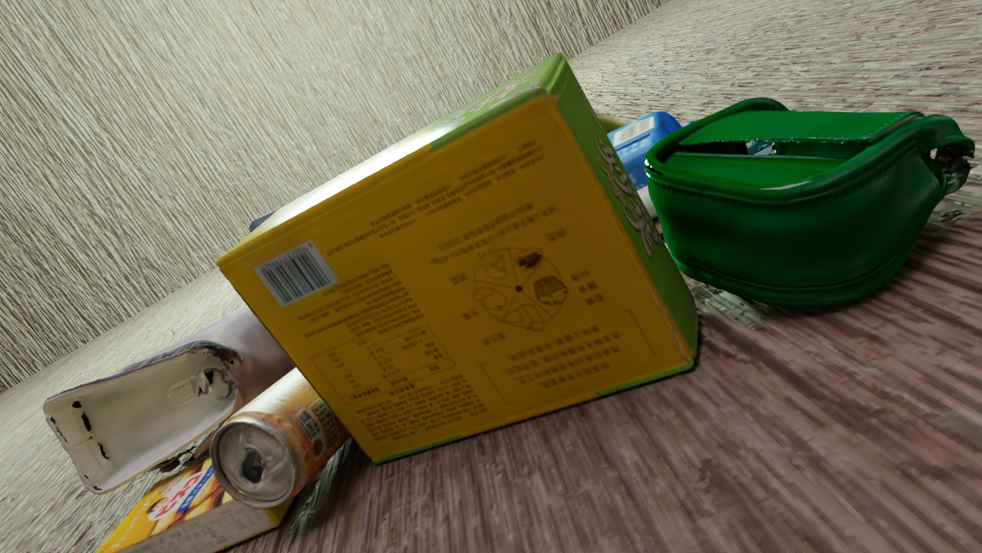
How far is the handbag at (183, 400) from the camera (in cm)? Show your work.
Edge pixels: (65, 451), (279, 344)
Actual size: about 20.1 cm
Size in pixels = sqrt((279 - 65)^2 + (451 - 344)^2) = 239 px
Focal length: about 700 px
Distance = focal length * actual size / size in pixels = 700 * 20.1 / 239 = 58.9 cm
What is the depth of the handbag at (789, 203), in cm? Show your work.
Edge pixels: (645, 155), (964, 184)
Actual size: about 16.5 cm
Size in pixels = sqrt((964 - 645)^2 + (184 - 155)^2) = 320 px
Distance = focal length * actual size / size in pixels = 700 * 16.5 / 320 = 36.1 cm
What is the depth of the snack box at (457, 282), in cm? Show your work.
Edge pixels: (308, 382), (640, 200)
Actual size: about 20.6 cm
Size in pixels = sqrt((640 - 308)^2 + (382 - 200)^2) = 379 px
Distance = focal length * actual size / size in pixels = 700 * 20.6 / 379 = 38.0 cm
